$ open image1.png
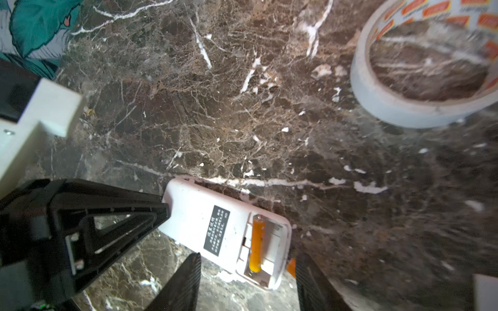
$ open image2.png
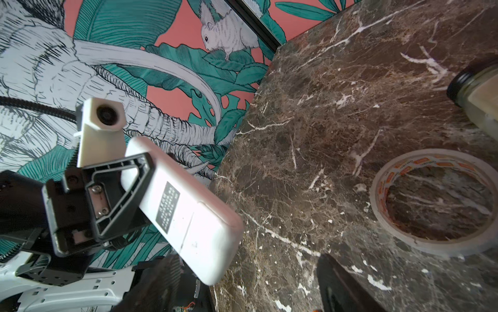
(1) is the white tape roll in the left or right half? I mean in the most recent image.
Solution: Right
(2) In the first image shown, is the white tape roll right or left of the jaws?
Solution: Right
